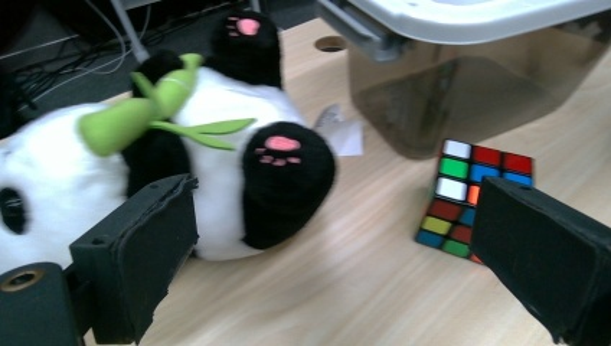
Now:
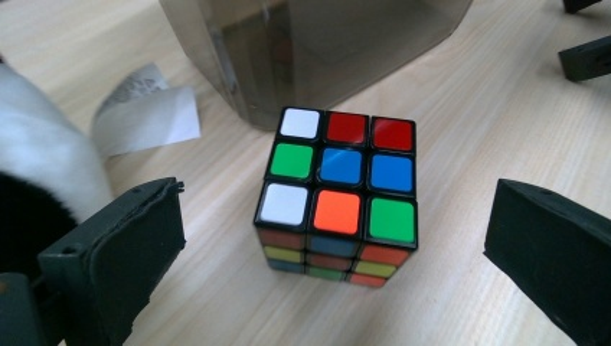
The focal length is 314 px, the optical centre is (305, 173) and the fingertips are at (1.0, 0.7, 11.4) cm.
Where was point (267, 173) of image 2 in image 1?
[438, 173]
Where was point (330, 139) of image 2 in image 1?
[477, 160]
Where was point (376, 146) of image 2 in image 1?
[508, 168]
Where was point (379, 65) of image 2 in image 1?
[496, 125]
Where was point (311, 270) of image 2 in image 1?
[447, 243]
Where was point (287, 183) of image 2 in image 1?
[452, 179]
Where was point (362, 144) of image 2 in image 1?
[498, 166]
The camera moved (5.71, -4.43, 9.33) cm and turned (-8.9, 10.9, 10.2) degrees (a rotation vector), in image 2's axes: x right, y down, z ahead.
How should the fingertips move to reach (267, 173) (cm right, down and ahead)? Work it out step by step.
In image 1: (438, 173)
Lens distortion: small
Corrected for the turn = (438, 173) rotated by (8.9, -10.9, -10.2) degrees = (368, 108)
Disparity in x = 368 - 267 = 101 px
Pixels from centre = 368 - 305 = 63 px
Depth = (focal length * move right - pixels from centre * move ahead) / disparity = (314 * 5.71 - 63 * 9.33) / 101 = (1792.94 - 587.79) / 101 = 1205.15 / 101 = 11.9 cm
Right of the camera = (x - centre x) * depth / focal length = (267 - 305) * 11.9 / 314 = -1.4 cm
Down from the camera = (y - centre y) * depth / focal length = (173 - 173) * 11.9 / 314 = 0.0 cm
From the fingertips = (right, down, depth) - fingertips = (-1.4, 0.0, 11.9) - (1.0, 0.7, 11.4) = (-2.4, -0.7, 0.5) cm
Between the fingers? maybe
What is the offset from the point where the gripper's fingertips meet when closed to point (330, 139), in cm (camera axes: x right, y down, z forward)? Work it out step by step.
In image 1: (477, 160)
Lens distortion: small
Corrected for the turn = (477, 160) rotated by (8.9, -10.9, -10.2) degrees = (400, 90)
Disparity in x = 400 - 330 = 70 px
Pixels from centre = 400 - 305 = 95 px
Depth = (focal length * move right - pixels from centre * move ahead) / disparity = (314 * 5.71 - 95 * 9.33) / 70 = (1792.94 - 886.35) / 70 = 906.59 / 70 = 13.0 cm
Right of the camera = (x - centre x) * depth / focal length = (330 - 305) * 13.0 / 314 = 1.0 cm
Down from the camera = (y - centre y) * depth / focal length = (139 - 173) * 13.0 / 314 = -1.4 cm
From the fingertips = (right, down, depth) - fingertips = (1.0, -1.4, 13.0) - (1.0, 0.7, 11.4) = (0.0, -2.1, 1.6) cm
Between the fingers? no
